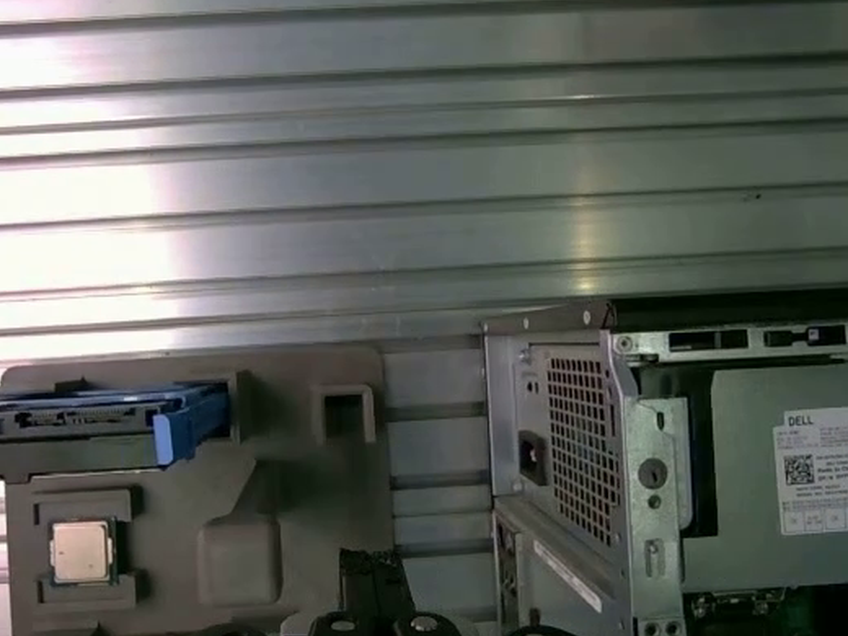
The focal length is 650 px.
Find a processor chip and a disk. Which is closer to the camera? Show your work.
Processor chip: at (80, 552), depth ≈ 34.9 cm
Disk: at (70, 415), depth ≈ 22.0 cm
Comparison: 22.0 < 34.9
Closer: disk
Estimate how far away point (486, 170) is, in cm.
38.1
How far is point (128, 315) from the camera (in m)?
0.374
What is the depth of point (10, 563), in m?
0.359
